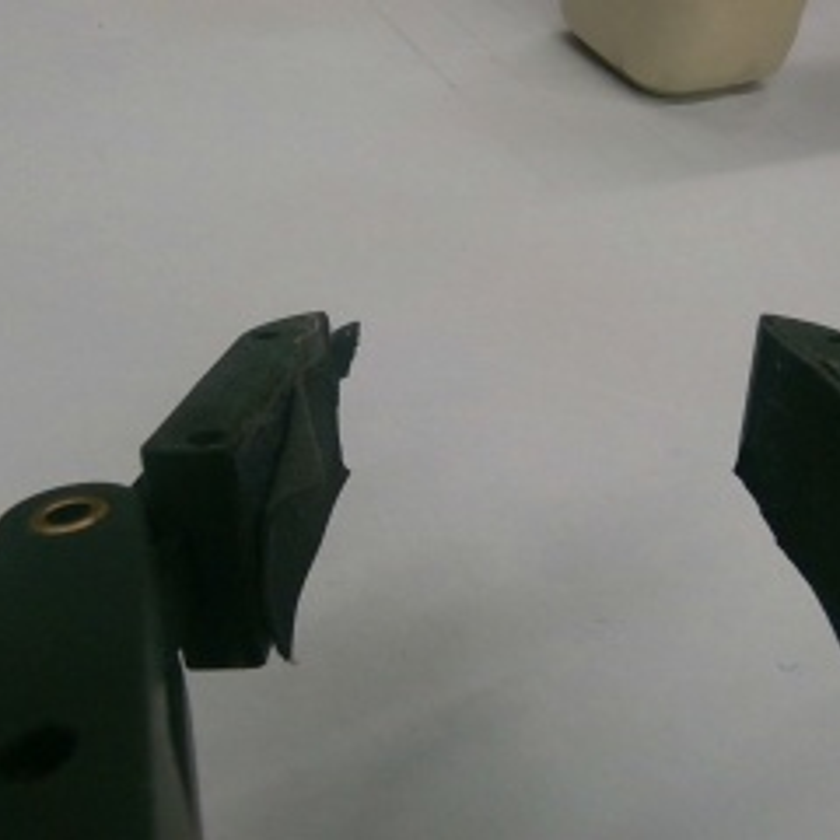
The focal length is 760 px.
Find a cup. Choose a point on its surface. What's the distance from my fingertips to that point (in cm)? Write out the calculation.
Where the fingertips would meet: pixel (538, 387), depth ≈ 10.8 cm
Cup: pixel (680, 40), depth ≈ 28.5 cm
Ahead = object depth − fingertip depth = 28.5 − 10.8 = 17.7 cm
Right of the fingertips ≈ 6.2 cm
Down from the fingertips ≈ -13.9 cm
Total distance = √(ahead² + right² + down²) = √(17.7² + 6.2² + (-13.9)²) = 23.3 cm
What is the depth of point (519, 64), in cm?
31.0
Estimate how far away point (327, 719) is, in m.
0.130
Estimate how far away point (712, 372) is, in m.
0.204
